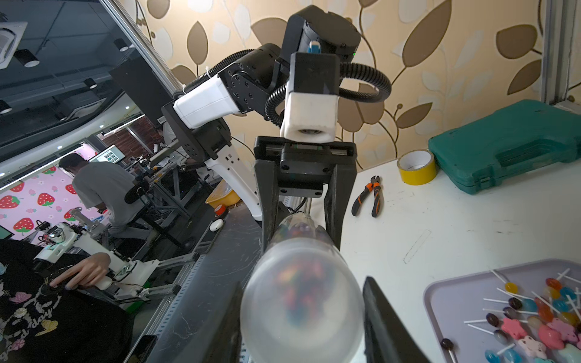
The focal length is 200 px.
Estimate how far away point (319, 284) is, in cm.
9.2
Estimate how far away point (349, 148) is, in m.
0.19
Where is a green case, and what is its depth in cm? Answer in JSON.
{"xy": [529, 136], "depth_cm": 41.4}
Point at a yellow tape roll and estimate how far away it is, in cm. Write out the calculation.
Pixel: (414, 159)
Edges: (412, 150), (421, 184)
Size in the image = sqrt((421 - 412)^2 + (184 - 150)^2) = 35 px
True size ≈ 9.9 cm
Distance = focal length * true size / size in the image = 200 * 9.9 / 35 = 56.6 cm
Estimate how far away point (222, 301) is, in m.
0.08
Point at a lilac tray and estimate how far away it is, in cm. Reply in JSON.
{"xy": [454, 303], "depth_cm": 32.6}
